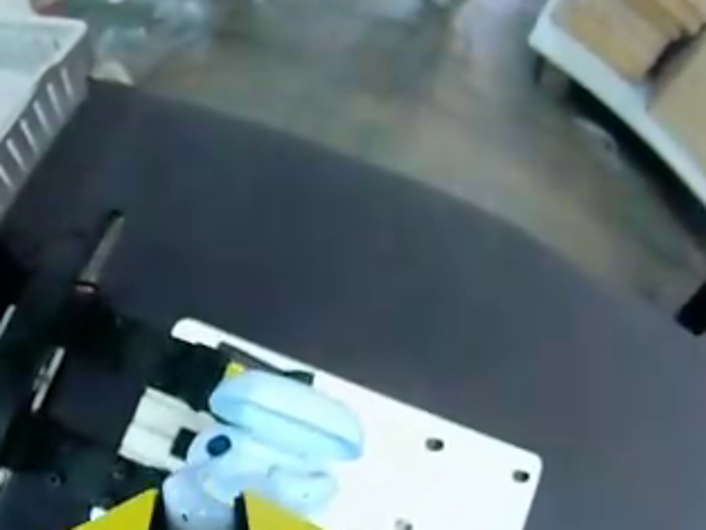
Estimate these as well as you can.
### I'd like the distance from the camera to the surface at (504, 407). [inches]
13.7 in

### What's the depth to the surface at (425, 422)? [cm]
32.1 cm

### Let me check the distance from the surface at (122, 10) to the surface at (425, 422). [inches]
64.7 in

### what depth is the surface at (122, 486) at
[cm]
12.9 cm

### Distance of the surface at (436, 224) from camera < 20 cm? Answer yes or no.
no

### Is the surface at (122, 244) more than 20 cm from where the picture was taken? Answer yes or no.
yes

